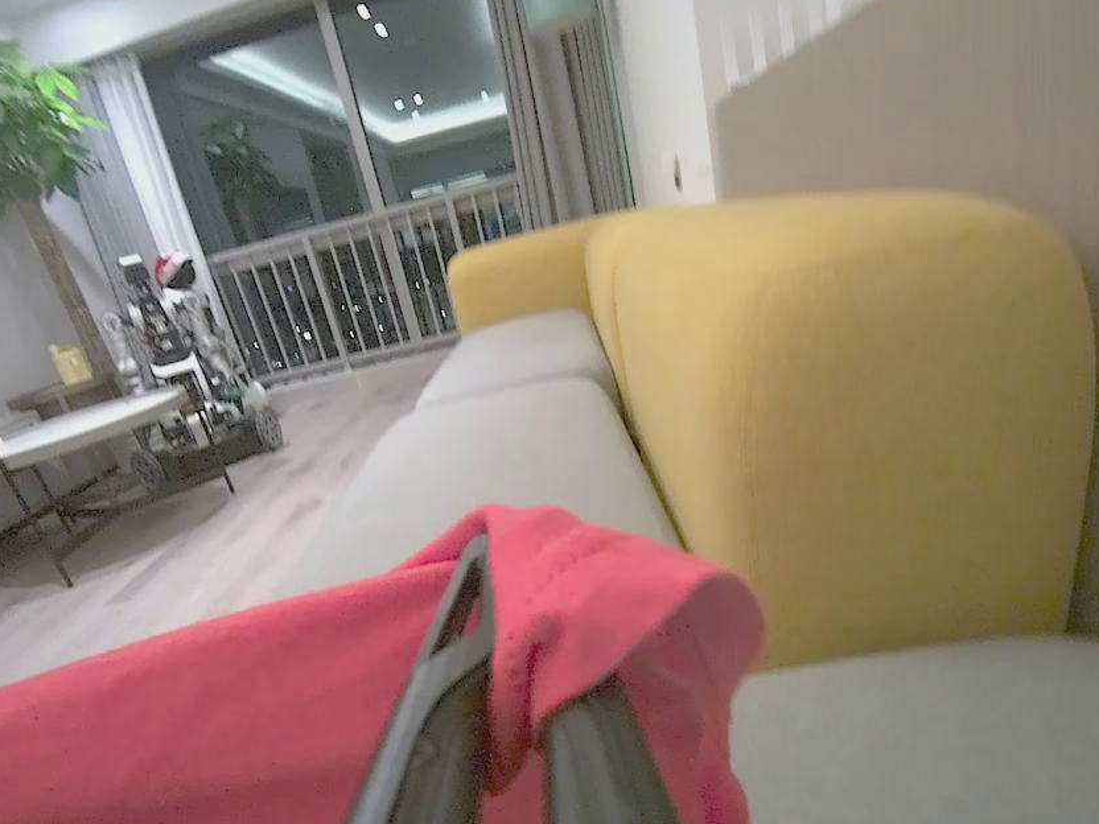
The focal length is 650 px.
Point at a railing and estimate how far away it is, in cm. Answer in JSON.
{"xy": [337, 300], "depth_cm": 407.6}
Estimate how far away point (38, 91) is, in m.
2.839
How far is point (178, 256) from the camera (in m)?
3.579
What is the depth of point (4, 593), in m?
2.222
